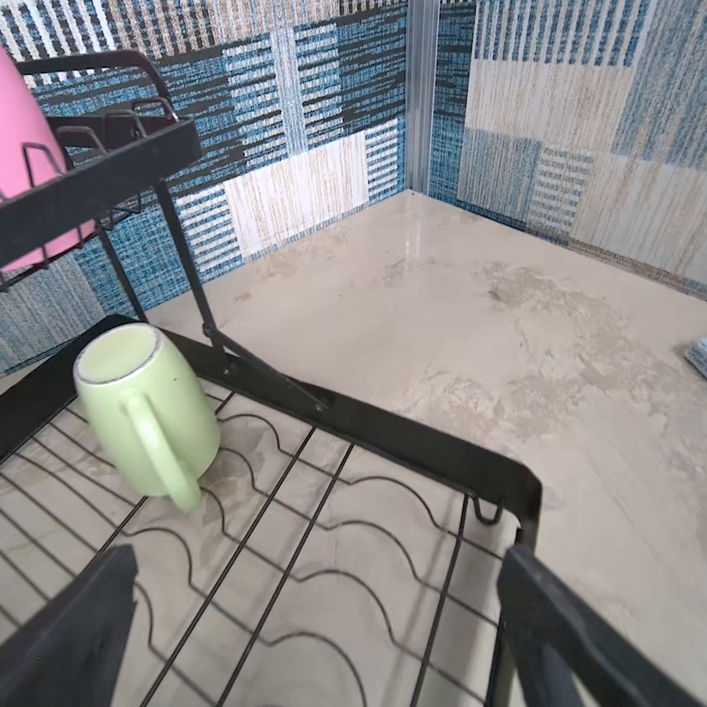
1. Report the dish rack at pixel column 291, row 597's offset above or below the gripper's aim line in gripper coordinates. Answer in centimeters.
16.5 cm down
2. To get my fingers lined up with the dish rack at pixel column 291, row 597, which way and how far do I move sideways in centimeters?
1.7 cm to the left
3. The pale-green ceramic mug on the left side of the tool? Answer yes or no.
Yes
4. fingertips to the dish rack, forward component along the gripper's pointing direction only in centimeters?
9.7 cm
